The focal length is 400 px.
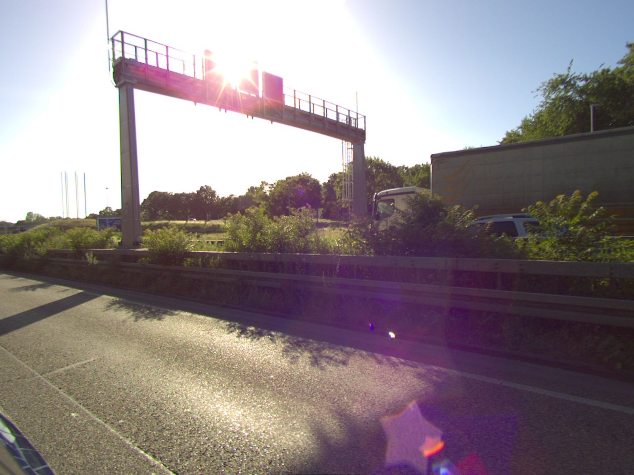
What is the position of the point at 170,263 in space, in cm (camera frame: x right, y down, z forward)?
(-429, 75, 1164)

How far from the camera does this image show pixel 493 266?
18.5ft

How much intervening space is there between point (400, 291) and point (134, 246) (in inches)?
476

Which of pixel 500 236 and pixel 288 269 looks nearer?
pixel 500 236

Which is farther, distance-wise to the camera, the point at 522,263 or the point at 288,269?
the point at 288,269

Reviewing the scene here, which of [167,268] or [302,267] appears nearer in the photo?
[302,267]

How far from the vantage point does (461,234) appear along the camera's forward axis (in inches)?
252

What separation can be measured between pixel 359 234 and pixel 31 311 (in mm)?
7337

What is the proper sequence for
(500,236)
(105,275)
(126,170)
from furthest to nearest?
1. (126,170)
2. (105,275)
3. (500,236)

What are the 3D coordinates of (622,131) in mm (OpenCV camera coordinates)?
(8284, -2798, 10585)

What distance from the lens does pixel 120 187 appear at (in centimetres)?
1588

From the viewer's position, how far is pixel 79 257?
17113 millimetres

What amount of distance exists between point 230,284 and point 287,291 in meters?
1.69

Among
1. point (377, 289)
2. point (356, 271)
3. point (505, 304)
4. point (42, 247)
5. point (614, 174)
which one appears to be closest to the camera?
point (505, 304)

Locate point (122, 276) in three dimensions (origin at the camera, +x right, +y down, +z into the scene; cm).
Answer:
(-641, 125, 1316)

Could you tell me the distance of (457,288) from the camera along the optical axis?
18.9ft

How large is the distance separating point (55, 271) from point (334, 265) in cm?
1535

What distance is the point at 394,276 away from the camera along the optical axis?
7.36m

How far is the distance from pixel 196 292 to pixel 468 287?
6961mm

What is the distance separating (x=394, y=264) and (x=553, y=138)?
8302 mm

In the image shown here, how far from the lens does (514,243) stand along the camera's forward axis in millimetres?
6233

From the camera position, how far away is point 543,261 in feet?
17.1

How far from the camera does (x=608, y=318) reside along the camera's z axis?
4.57 meters
